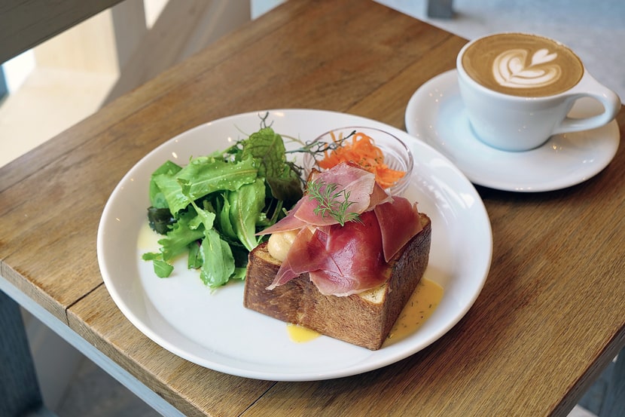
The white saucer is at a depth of 80 cm.
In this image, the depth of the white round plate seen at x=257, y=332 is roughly 67 cm.
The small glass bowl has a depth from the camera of 78 cm.
